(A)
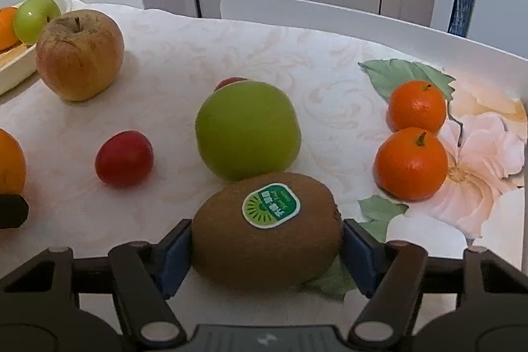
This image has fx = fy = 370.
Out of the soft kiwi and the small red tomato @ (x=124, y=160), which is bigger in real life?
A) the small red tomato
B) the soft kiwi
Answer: B
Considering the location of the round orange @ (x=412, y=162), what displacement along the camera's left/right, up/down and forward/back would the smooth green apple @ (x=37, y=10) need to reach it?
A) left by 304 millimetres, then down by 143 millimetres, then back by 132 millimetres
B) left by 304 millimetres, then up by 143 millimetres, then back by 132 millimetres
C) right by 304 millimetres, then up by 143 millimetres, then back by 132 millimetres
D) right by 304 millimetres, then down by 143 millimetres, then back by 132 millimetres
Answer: D
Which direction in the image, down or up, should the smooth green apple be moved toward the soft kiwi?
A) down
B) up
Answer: A
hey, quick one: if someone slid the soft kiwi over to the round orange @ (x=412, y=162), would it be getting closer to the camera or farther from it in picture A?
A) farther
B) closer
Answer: A
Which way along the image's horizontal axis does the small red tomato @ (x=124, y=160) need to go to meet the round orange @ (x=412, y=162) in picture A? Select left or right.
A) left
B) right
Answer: B
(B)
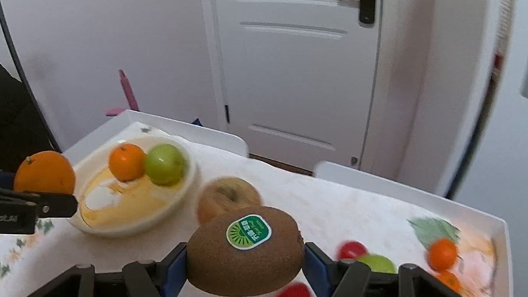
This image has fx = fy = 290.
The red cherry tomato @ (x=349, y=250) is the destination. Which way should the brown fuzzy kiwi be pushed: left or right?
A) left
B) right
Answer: B
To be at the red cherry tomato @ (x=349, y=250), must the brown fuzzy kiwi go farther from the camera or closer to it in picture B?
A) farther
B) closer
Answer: A
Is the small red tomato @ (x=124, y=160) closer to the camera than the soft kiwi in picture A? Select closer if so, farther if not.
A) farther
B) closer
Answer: A
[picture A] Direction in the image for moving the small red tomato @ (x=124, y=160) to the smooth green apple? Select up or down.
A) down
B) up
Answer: B
